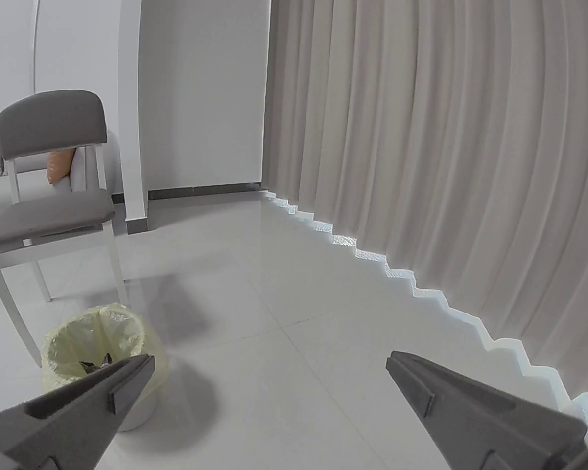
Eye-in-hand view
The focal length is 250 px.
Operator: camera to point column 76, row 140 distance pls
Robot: 66 cm
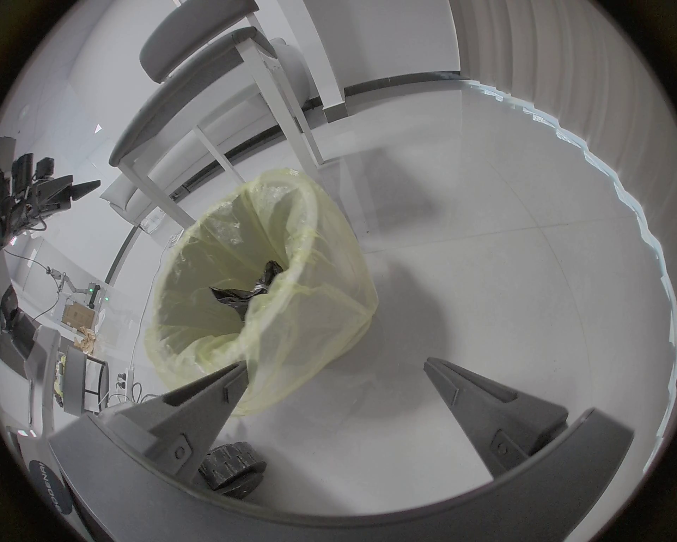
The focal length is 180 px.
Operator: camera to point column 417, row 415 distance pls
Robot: 22 cm
